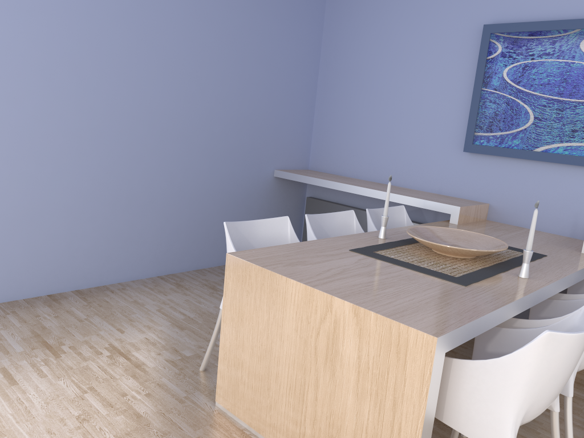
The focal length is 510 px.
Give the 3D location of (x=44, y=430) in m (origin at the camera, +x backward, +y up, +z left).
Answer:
(-2.01, -0.84, 0.99)

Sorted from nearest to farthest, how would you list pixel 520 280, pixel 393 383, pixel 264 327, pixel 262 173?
1. pixel 393 383
2. pixel 264 327
3. pixel 520 280
4. pixel 262 173

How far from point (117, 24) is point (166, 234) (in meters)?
1.54

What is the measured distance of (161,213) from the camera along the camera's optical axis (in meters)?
3.87

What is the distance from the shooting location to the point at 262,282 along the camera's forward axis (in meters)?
2.01

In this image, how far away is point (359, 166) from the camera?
4526 mm

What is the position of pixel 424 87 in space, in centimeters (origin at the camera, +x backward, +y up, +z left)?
(-402, 105, -105)

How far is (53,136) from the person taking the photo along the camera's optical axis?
10.5 feet

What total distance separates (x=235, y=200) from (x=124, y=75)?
55.1 inches

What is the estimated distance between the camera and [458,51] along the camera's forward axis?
3.81m

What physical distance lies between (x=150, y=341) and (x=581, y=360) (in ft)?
6.99

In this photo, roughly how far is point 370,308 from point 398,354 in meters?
0.17

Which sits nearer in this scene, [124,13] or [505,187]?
[124,13]

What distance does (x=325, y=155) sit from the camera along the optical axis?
4.79 meters

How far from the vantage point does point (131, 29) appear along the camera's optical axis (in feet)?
11.2

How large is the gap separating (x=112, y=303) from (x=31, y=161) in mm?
1035

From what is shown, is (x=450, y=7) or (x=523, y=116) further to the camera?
(x=450, y=7)

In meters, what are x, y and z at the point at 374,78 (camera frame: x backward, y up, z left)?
(-4.35, 1.20, -0.71)

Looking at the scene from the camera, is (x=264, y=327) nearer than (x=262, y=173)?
Yes

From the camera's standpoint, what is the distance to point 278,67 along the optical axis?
441 cm

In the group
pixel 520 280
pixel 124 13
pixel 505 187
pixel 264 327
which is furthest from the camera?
pixel 505 187

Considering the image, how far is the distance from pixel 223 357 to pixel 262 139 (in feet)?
8.47

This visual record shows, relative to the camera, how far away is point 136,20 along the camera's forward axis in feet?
11.3
